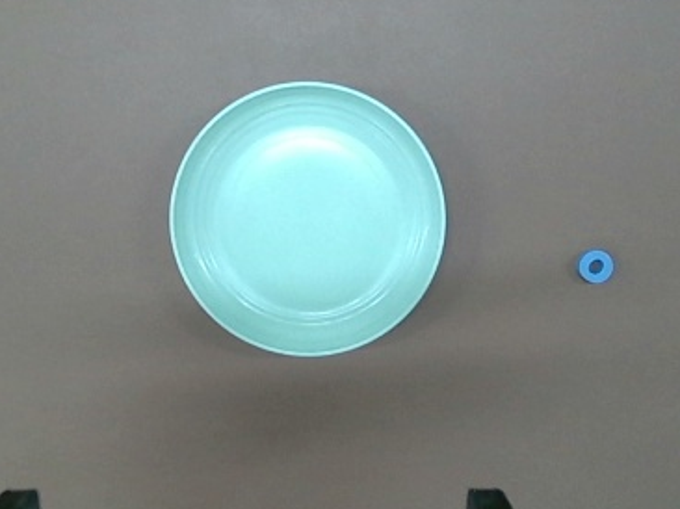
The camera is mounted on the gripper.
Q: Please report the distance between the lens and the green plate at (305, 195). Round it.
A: 53 centimeters.
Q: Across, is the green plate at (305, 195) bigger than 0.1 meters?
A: Yes.
